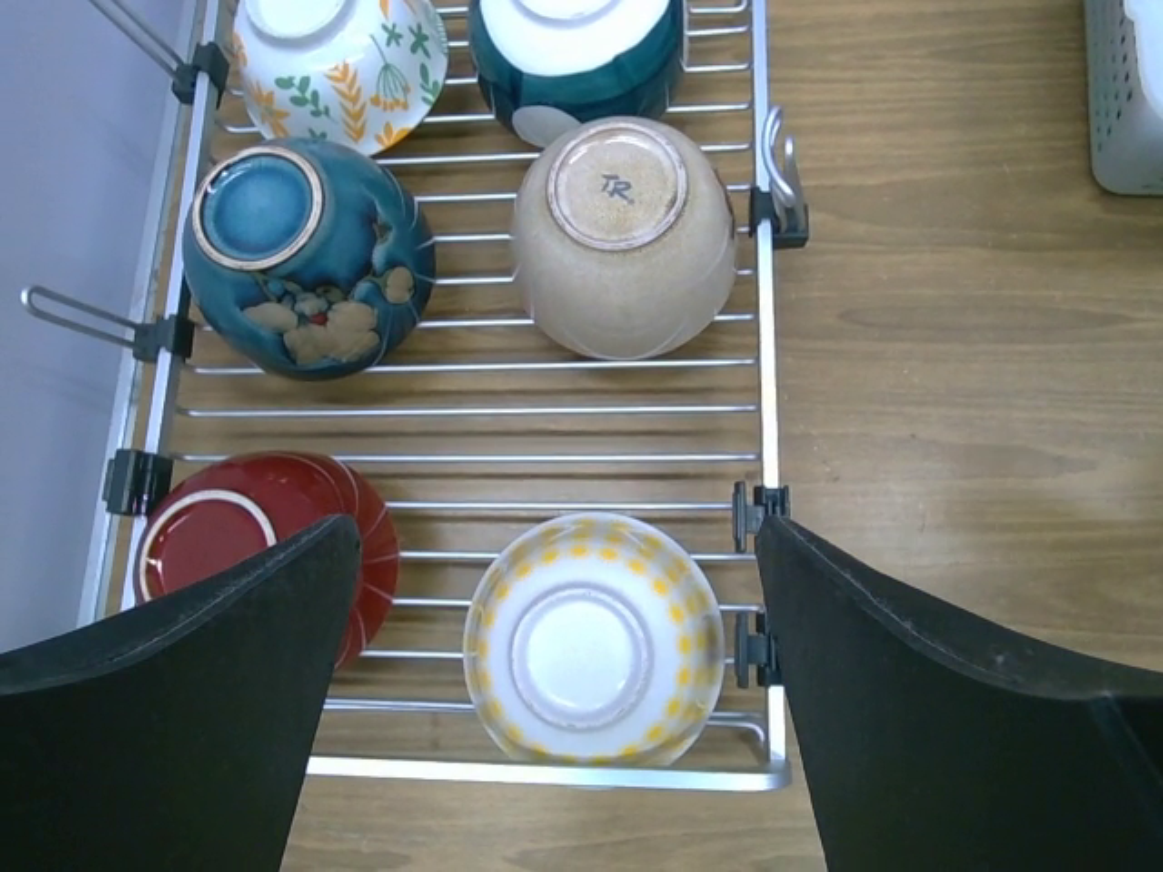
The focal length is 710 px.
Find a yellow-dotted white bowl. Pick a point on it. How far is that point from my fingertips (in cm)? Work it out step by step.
Where the fingertips would meet: pixel (555, 534), depth ≈ 14.9 cm
Yellow-dotted white bowl: pixel (595, 653), depth ≈ 27.6 cm
Ahead = object depth - fingertip depth = 27.6 - 14.9 = 12.7 cm
Right of the fingertips ≈ 1.0 cm
Down from the fingertips ≈ 6.2 cm
Total distance = √(ahead² + right² + down²) = √(12.7² + 1.0² + 6.2²) = 14.2 cm
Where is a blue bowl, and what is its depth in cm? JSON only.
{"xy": [309, 253], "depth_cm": 31.1}
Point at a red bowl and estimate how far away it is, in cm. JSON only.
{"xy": [248, 500], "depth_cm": 29.3}
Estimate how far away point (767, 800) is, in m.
0.352
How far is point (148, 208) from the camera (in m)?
0.476
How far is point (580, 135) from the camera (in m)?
0.309
